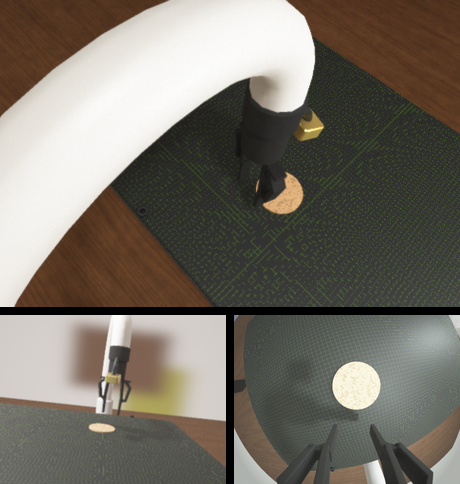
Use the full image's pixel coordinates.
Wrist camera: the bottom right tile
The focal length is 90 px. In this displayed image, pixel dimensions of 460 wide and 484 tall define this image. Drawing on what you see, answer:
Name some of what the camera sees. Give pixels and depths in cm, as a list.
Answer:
- coaster [356, 385]: 15.5 cm
- nut [332, 468]: 20.2 cm

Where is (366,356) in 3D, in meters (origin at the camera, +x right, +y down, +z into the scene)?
(0.036, -0.077, 0.147)

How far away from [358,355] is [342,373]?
43mm

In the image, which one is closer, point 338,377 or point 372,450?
point 338,377

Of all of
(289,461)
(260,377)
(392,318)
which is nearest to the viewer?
(392,318)

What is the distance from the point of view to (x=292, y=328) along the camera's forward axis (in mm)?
126

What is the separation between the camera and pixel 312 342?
138mm

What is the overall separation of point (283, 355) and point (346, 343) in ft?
0.44

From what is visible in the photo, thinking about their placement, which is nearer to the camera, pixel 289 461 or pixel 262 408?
pixel 262 408

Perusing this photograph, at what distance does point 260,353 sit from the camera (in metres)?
0.13

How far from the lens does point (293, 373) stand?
0.493 feet

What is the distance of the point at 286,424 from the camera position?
0.574 ft

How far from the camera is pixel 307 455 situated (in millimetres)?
63

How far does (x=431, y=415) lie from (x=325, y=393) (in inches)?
11.90

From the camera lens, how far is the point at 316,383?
0.16m

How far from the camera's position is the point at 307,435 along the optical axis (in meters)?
0.18

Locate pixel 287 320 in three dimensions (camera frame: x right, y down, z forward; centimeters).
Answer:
(-14.1, -18.9, 11.8)

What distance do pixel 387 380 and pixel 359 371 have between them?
0.06 metres
